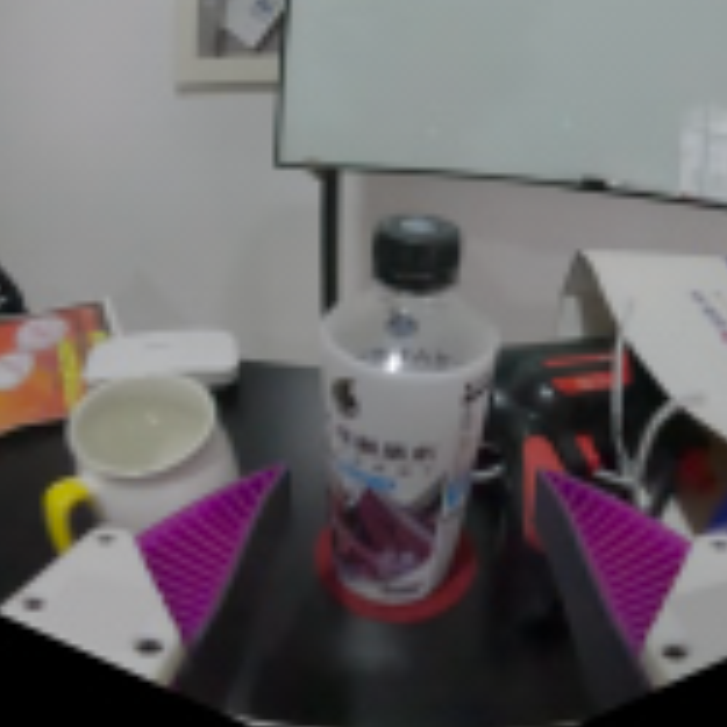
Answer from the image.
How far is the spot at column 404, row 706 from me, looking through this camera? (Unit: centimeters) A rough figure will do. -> The spot at column 404, row 706 sits about 20 centimeters away.
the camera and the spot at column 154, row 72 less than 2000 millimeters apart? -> Yep.
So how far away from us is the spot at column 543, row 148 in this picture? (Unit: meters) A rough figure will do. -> The spot at column 543, row 148 sits about 0.57 meters away.
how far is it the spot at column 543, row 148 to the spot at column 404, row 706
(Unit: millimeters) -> They're about 606 millimeters apart.
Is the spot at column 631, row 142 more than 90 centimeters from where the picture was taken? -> Nope.
